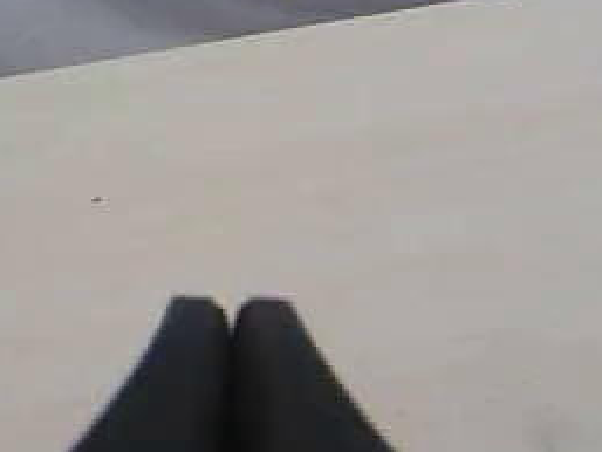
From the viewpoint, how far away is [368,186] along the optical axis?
548 mm

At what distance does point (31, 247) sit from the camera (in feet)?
1.780

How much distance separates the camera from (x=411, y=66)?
642mm

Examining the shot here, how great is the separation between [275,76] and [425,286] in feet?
0.704

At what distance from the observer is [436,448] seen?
40.9cm

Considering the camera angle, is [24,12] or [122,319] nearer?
[122,319]

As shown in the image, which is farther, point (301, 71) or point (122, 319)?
point (301, 71)

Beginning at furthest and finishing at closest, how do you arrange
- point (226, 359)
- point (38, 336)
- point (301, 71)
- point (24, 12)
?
point (24, 12), point (301, 71), point (38, 336), point (226, 359)

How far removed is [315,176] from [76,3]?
0.730m

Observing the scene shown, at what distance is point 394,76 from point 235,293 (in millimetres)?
198

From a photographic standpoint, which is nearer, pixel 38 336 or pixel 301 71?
pixel 38 336

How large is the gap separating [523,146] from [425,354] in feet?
0.506

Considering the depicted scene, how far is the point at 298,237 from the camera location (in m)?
0.521

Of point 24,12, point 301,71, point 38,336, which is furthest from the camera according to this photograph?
point 24,12

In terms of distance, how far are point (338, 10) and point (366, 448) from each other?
1.173 m

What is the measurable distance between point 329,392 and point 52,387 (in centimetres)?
37.7

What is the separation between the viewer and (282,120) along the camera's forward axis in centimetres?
61.1

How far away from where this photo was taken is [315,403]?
96mm

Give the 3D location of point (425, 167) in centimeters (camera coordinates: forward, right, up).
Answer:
(55.7, 5.9, 2.8)

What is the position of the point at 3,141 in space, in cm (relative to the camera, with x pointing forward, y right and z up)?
(63.2, -16.6, 4.6)

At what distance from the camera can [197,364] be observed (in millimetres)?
101

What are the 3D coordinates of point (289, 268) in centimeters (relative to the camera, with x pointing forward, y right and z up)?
(50.4, -0.5, -1.8)

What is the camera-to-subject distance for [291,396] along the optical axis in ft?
0.316
